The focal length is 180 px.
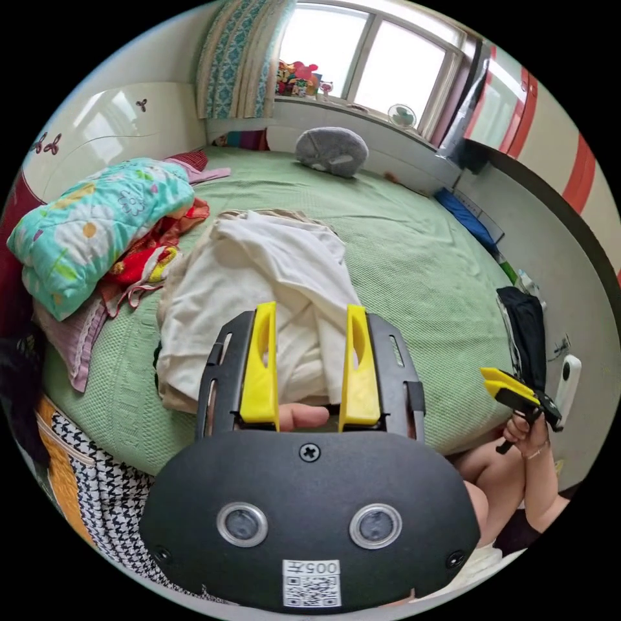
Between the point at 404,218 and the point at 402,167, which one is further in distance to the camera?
the point at 402,167

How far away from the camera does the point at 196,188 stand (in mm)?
612

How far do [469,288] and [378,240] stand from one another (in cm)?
45.2

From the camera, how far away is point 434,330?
0.442 metres

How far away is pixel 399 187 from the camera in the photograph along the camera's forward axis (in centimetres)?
131.2

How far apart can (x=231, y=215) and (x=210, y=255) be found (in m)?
0.146

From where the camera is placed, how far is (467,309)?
20.37 inches

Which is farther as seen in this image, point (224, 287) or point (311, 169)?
point (311, 169)

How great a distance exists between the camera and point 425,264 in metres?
0.599

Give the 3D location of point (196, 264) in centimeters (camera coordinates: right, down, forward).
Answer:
(-17.3, -7.3, 23.0)

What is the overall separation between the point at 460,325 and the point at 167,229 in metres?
0.961

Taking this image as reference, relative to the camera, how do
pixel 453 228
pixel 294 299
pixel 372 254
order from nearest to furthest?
1. pixel 294 299
2. pixel 372 254
3. pixel 453 228

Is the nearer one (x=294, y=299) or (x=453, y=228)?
(x=294, y=299)

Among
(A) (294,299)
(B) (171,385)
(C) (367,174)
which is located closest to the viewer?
(B) (171,385)

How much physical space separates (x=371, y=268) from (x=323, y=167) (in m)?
1.018

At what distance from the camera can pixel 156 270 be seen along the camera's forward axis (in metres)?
0.337

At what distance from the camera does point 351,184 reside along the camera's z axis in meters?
1.003

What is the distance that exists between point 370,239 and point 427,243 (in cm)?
34.3

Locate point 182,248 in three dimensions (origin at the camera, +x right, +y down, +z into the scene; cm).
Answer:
(-37.4, -18.8, 41.7)

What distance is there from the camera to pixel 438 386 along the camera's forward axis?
353mm

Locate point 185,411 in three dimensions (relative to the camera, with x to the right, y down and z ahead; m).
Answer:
(-0.170, 0.128, 0.184)

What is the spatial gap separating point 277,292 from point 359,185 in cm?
118.2

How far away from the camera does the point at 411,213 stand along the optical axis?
93.4cm
